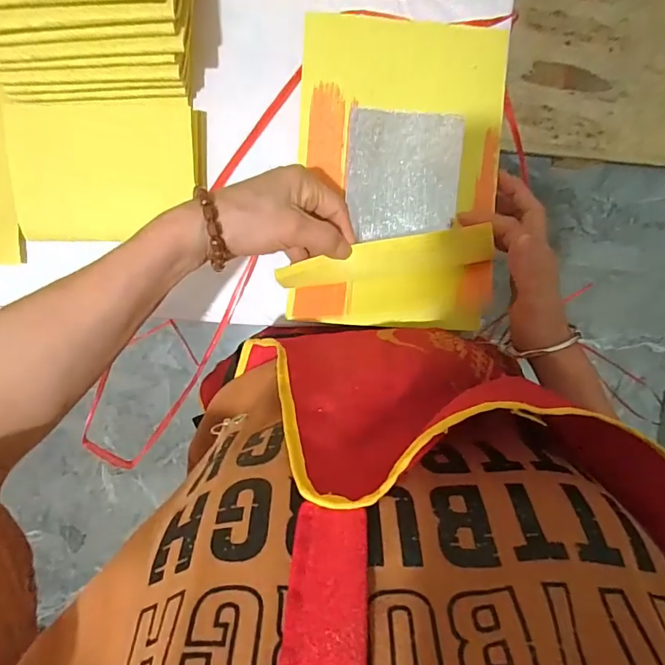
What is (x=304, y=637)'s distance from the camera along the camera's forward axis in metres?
0.136

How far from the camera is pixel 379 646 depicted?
5.43 inches

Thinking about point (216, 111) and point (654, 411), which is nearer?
point (216, 111)

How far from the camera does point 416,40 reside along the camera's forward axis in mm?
345

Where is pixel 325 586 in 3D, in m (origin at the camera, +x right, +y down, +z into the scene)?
(-0.002, 0.081, 0.147)

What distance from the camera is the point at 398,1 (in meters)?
0.409

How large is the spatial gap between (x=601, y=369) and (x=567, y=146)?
2.053 ft

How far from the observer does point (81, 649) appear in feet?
0.537

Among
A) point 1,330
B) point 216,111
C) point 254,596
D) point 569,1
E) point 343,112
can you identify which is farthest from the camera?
point 569,1

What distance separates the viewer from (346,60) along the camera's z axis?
1.145ft

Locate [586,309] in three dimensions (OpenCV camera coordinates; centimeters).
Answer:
(75.8, -7.0, 136.8)

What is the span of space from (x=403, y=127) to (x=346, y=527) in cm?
30.7

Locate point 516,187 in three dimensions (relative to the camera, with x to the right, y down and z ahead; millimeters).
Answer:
(144, -113, 358)

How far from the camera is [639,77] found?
3.817 feet

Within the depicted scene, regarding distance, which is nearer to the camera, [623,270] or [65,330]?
[65,330]

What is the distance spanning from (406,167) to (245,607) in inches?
12.56

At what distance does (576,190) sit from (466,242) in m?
1.209

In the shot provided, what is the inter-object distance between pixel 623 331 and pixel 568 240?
0.310m

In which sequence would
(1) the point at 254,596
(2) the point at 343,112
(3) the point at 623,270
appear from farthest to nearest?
(3) the point at 623,270, (2) the point at 343,112, (1) the point at 254,596

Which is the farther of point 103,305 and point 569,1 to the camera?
point 569,1

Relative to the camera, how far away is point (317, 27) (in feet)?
1.127

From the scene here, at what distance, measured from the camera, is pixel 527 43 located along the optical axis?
1154 mm

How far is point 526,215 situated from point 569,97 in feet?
3.475
